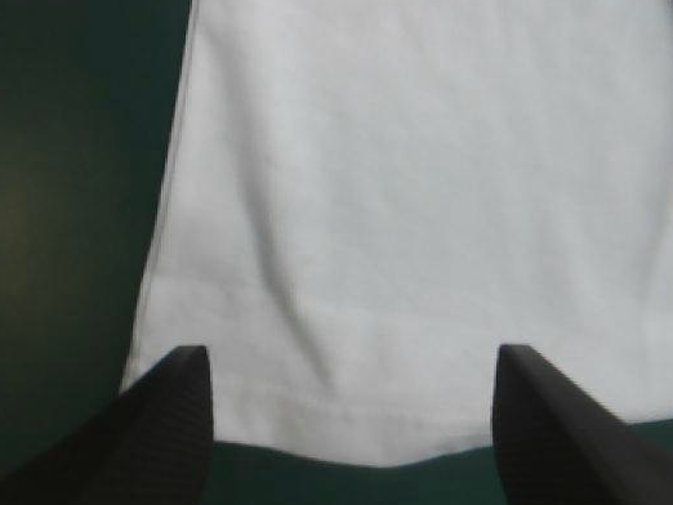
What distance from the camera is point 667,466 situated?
78mm

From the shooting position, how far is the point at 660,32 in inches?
7.98

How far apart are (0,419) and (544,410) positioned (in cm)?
17.9

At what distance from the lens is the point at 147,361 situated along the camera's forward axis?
0.668ft

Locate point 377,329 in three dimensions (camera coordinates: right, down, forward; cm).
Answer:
(1.3, 2.5, 21.2)

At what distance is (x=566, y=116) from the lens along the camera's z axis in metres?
0.205

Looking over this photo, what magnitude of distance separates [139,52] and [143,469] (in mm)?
139

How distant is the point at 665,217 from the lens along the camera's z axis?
215mm

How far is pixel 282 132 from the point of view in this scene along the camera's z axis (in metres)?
0.197

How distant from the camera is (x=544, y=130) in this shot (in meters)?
0.205

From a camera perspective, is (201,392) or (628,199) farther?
(628,199)

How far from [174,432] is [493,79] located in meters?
0.150

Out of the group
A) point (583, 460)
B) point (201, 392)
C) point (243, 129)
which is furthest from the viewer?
point (243, 129)

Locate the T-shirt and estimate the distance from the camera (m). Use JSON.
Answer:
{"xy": [460, 177], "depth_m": 0.205}

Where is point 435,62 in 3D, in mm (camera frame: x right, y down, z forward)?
(31, -60, 197)

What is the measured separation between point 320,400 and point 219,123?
9.5cm

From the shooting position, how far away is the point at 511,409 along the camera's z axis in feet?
0.357

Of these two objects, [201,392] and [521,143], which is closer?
[201,392]
